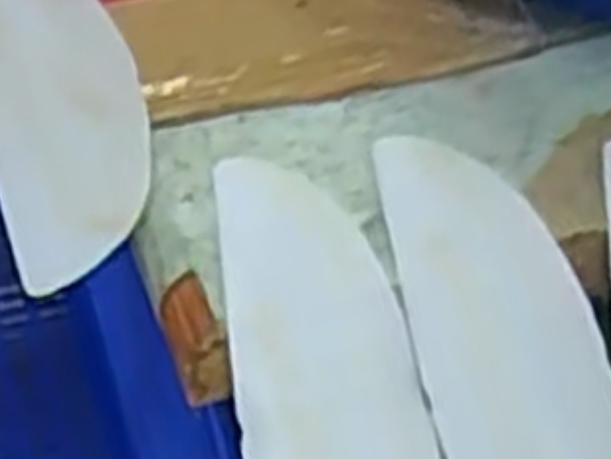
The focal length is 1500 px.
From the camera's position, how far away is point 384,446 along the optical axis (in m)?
0.558

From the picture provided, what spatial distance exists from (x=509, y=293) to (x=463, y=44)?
14.2 centimetres

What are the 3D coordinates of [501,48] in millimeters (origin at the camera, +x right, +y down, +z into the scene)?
(87, -81, 669)

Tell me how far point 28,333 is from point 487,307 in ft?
1.873

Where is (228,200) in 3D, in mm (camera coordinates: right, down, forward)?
(-30, -11, 581)

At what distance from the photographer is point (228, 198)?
0.582 metres

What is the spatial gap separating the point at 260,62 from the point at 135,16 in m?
0.069

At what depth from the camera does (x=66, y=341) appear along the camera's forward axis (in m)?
1.058

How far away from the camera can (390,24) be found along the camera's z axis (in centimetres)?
68.7

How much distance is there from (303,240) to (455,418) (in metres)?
0.089

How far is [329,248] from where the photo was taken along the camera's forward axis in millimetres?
578

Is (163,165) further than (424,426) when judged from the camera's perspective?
Yes

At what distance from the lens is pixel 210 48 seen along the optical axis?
0.677 meters

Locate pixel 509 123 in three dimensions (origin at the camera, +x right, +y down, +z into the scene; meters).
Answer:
(0.087, -0.045, 0.640)

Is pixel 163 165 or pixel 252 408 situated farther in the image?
pixel 163 165

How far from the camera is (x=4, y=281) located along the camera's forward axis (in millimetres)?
1123

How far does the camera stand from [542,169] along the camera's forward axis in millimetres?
620

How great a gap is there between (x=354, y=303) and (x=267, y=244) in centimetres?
4.0

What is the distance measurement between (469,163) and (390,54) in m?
0.093

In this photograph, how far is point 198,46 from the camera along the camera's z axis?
0.678 m
